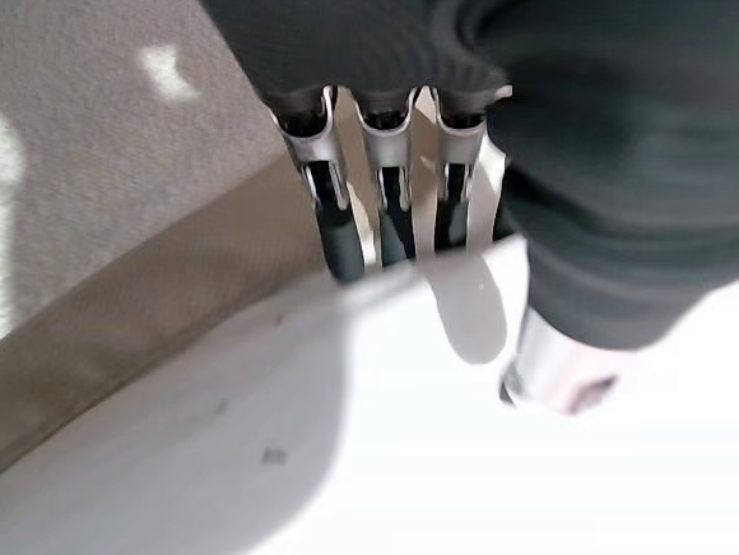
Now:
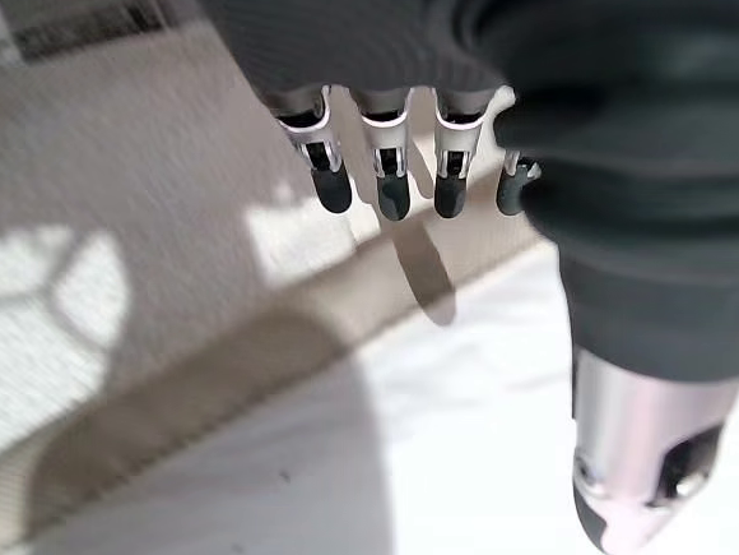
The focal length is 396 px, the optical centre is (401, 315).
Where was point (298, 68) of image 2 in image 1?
on the gripper
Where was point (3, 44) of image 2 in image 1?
out of view
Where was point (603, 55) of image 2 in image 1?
on the gripper
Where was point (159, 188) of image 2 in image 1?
[72, 63]
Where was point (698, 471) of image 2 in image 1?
moved
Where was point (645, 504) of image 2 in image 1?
moved
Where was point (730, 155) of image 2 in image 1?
on the gripper
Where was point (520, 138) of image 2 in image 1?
on the gripper
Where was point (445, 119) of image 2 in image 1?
on the gripper
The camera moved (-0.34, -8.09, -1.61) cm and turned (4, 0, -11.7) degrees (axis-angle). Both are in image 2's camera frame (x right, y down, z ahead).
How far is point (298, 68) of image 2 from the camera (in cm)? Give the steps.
Match in image 1: it moves with the camera, so can't triangulate
Depth by eye ≈ 8.6 cm
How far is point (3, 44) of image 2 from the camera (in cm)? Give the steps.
Match in image 1: out of view, so can't triangulate
Depth by eye ≈ 39.6 cm
